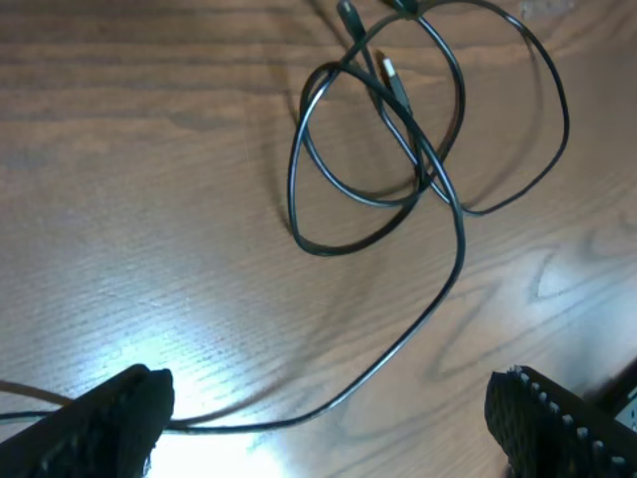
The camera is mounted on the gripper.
Input: What's the distance from my viewpoint to pixel [5, 223]?
Output: 20.5 cm
Input: Does pixel [97, 96] sit beyond the 50 cm mark from the camera? True or false?
Output: False
Input: Identify whichever of pixel [487, 244] and pixel [215, 238] lies farther from the camera.
Output: Pixel [487, 244]
